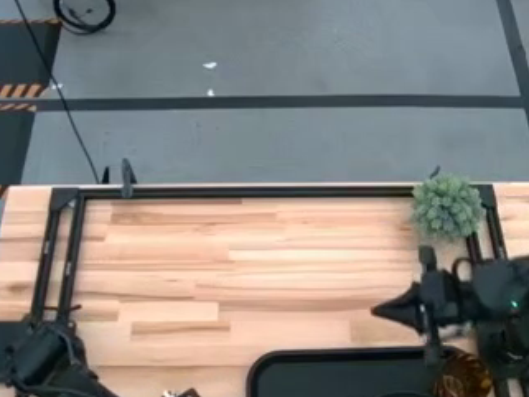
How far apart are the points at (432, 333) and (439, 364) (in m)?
0.047
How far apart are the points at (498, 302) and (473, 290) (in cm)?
8.9
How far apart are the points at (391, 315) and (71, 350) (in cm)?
44.2
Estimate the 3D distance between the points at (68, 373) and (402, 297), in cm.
46.7
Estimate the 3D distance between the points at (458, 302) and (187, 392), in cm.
42.6
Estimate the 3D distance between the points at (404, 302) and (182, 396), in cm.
37.0
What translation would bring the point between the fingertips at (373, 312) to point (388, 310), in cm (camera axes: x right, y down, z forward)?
1.8, -0.4, -1.8
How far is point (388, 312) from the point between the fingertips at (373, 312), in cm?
2.6
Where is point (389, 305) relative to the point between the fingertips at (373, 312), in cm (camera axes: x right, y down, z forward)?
2.1, -1.1, -1.7
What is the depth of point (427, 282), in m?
0.697
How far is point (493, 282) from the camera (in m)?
0.640
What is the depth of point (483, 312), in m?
0.718
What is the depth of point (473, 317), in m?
0.717
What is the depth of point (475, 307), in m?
0.712
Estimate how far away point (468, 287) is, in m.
0.721
